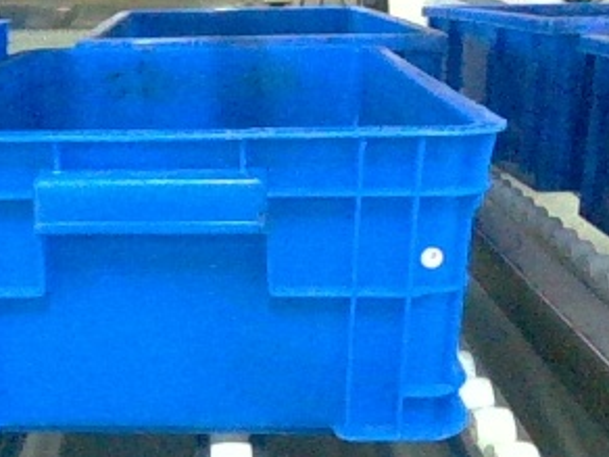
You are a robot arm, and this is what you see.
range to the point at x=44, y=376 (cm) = 41.3
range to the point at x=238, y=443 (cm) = 43.5
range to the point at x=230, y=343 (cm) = 41.7
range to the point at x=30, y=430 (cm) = 42.3
